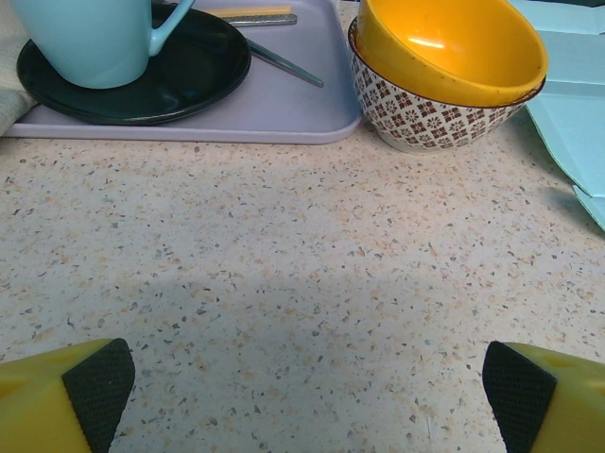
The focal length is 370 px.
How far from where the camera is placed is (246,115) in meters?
0.249

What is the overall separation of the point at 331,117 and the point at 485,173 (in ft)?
0.362

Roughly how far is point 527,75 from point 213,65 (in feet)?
0.655

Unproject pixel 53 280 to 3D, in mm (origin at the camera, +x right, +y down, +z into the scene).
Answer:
(-116, 26, 170)

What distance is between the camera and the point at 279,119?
0.819 feet

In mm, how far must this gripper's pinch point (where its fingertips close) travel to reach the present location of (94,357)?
49

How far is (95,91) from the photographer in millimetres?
238

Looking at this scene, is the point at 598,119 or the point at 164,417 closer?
the point at 164,417

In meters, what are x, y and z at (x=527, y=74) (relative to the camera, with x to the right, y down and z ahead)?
(0.128, -0.086, 0.206)

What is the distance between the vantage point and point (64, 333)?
0.156 m

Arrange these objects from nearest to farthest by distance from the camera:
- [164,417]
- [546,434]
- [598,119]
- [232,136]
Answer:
[546,434] < [164,417] < [232,136] < [598,119]

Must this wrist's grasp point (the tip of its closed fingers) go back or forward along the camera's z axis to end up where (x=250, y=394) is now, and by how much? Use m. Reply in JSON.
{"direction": "forward", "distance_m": 0.056}

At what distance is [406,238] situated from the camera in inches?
8.07

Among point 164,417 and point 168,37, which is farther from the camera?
point 168,37

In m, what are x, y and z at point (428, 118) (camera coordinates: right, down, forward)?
(0.067, -0.057, 0.193)

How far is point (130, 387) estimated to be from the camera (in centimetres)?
9.4

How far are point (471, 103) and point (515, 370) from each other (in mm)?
143

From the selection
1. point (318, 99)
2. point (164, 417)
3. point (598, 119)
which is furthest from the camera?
point (598, 119)

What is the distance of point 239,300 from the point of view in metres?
0.173

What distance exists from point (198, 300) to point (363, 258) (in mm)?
85

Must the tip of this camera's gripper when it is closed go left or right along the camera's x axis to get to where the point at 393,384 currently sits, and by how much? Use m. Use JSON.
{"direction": "right", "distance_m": 0.038}

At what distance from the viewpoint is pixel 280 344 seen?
0.163 metres

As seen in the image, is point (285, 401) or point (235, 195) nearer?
point (285, 401)

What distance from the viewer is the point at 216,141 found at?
23.5 centimetres

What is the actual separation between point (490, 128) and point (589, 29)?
1.074 feet

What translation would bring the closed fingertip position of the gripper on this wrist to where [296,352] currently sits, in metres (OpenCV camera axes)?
(-0.004, 0.021, 0.068)

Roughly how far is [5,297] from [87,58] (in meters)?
0.148
